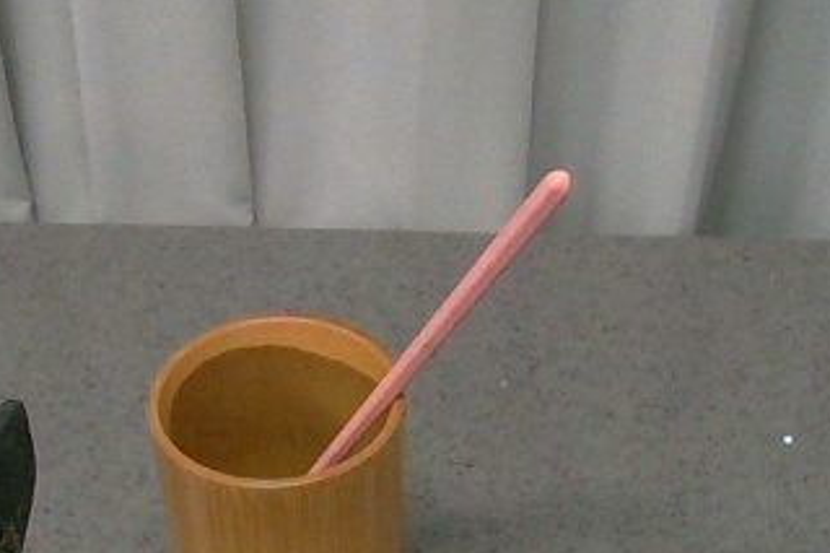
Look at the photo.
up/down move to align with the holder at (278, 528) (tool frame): down 164 millimetres
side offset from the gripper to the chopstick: right 21 millimetres
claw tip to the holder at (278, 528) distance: 216 millimetres
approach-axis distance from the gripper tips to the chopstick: 167 millimetres
